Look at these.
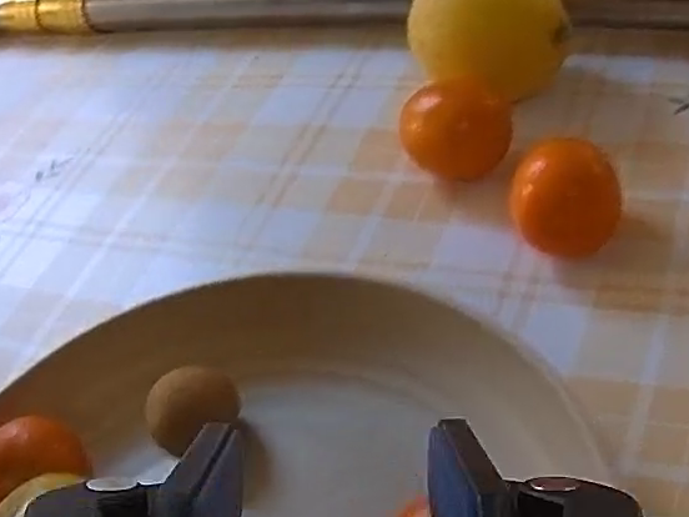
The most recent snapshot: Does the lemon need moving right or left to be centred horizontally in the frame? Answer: Left.
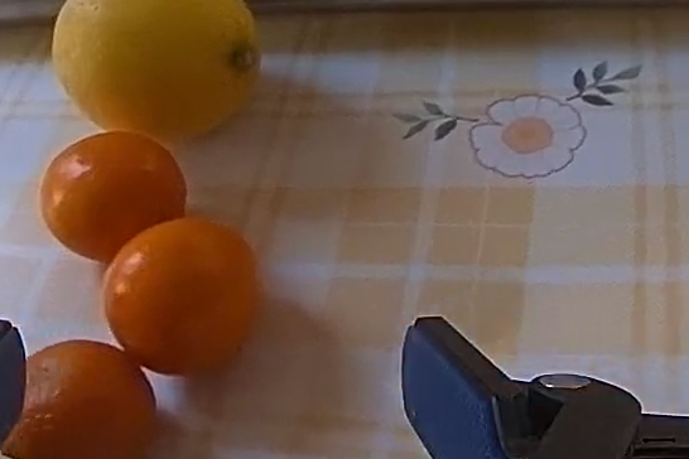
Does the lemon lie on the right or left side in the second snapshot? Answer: Left.
